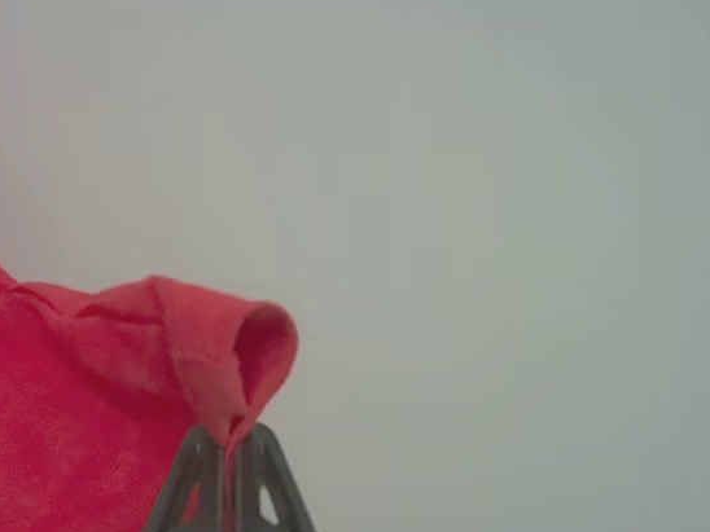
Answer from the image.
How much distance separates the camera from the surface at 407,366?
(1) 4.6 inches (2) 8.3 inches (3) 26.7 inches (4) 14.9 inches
(2) 8.3 inches
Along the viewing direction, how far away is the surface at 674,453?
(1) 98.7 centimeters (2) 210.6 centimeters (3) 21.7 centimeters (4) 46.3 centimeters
(3) 21.7 centimeters
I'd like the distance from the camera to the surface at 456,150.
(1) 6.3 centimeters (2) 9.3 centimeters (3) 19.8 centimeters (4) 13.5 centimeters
(3) 19.8 centimeters
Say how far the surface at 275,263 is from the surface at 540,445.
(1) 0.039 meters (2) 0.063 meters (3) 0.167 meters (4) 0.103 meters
(4) 0.103 meters
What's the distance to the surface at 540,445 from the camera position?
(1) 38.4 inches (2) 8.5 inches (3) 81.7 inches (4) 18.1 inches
(2) 8.5 inches
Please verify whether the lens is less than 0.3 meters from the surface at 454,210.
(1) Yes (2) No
(1) Yes
